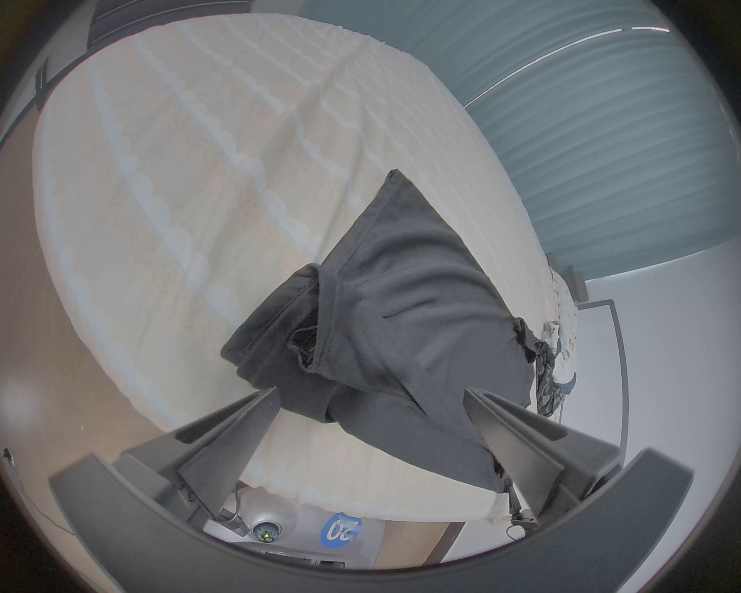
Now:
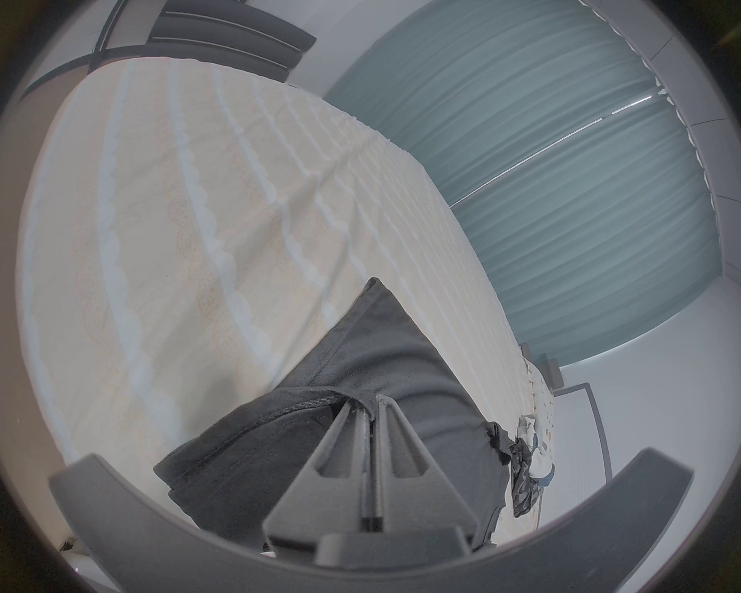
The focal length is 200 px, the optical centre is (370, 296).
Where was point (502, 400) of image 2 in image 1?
[527, 301]
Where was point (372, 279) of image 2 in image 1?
[391, 171]
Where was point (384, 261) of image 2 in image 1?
[401, 156]
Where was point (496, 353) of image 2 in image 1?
[521, 255]
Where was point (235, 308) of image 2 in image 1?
[271, 204]
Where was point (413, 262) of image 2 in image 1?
[429, 158]
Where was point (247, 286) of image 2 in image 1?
[278, 185]
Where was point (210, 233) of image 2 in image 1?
[232, 149]
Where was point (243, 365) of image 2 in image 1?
[288, 250]
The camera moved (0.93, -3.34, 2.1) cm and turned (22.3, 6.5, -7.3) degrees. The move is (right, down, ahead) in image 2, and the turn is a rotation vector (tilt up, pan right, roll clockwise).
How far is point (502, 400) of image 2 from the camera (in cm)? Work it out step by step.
Match in image 1: (527, 301)
Lens distortion: too large to triangulate
Estimated depth ~ 49.8 cm
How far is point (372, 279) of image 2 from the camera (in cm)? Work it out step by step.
Match in image 1: (391, 171)
Lens distortion: too large to triangulate
Estimated depth ~ 24.4 cm
